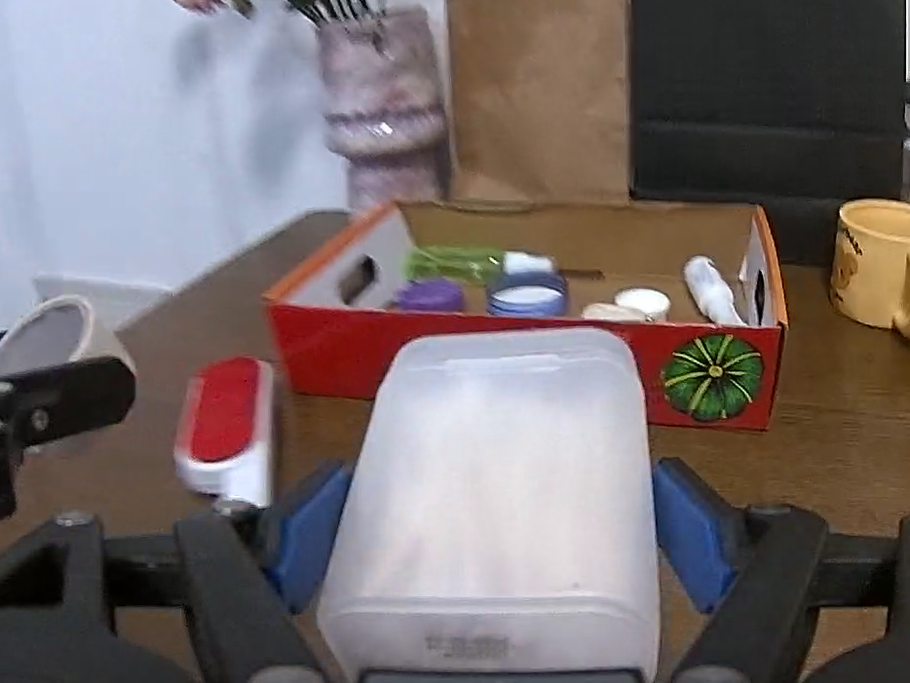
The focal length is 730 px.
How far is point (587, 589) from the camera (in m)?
0.099
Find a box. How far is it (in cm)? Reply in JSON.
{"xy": [340, 344], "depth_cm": 46.0}
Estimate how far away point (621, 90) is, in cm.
68.0
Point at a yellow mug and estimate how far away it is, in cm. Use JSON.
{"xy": [891, 246], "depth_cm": 48.4}
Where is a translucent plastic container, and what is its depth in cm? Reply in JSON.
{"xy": [497, 537], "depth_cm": 11.0}
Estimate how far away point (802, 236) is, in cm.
62.8
